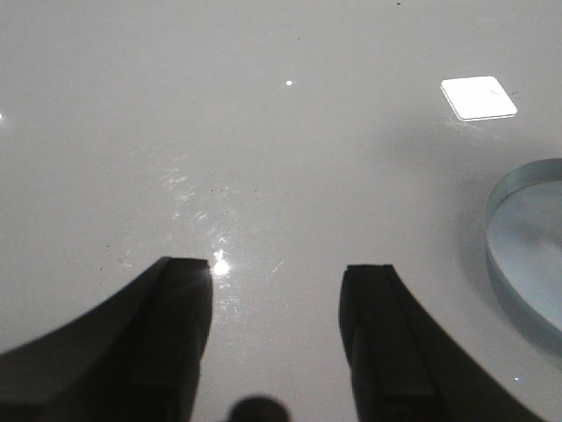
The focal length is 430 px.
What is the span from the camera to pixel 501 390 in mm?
69

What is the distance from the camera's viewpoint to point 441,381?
7.1 centimetres

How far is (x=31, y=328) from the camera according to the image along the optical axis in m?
0.312

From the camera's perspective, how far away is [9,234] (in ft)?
1.201

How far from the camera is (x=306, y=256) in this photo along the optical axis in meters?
0.348

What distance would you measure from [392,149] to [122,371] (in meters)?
0.380

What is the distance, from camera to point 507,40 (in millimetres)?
542

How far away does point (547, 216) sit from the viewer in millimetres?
367

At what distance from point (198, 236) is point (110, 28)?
0.366 metres

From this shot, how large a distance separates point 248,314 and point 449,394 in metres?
0.261

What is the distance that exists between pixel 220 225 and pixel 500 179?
245mm

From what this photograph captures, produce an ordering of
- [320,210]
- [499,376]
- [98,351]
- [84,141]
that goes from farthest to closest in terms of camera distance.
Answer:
[84,141], [320,210], [499,376], [98,351]

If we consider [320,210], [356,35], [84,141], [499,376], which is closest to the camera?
[499,376]

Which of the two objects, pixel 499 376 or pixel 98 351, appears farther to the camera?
pixel 499 376

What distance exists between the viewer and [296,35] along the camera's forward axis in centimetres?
55.8

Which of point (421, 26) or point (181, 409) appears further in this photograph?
point (421, 26)

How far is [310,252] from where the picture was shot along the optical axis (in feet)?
1.148

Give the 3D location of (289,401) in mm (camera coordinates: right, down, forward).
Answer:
(5, 135, 279)

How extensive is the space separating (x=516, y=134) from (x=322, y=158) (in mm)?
198

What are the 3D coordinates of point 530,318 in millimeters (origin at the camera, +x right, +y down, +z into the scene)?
(179, 91, 312)

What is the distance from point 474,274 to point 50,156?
39.9cm

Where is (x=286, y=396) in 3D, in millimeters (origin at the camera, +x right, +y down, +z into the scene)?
(3, 133, 281)

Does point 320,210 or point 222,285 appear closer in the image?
point 222,285
